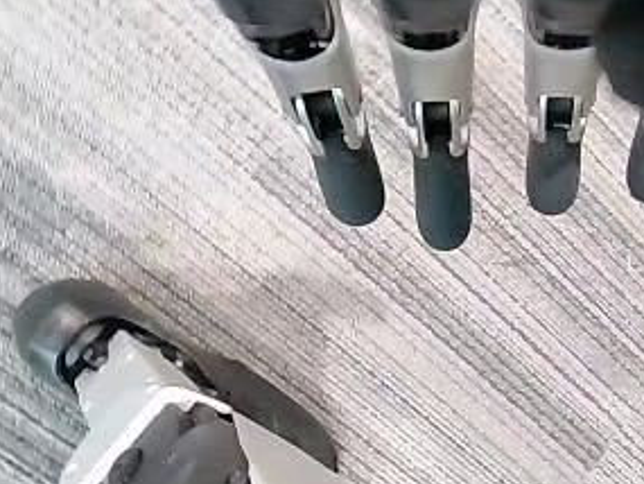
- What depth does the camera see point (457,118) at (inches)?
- The camera is separated from point (457,118) by 5.4 in.
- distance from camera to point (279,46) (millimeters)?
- Measured from the camera, point (279,46) is 120 mm away.
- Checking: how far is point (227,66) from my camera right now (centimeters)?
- The distance from the camera to point (227,66) is 44.0 cm.
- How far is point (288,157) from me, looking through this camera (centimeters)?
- Measured from the camera, point (288,157) is 43.8 cm away.
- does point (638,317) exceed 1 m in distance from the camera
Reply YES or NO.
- NO
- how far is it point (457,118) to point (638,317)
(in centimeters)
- The estimated distance from point (638,317) to point (457,118) is 38.2 cm.
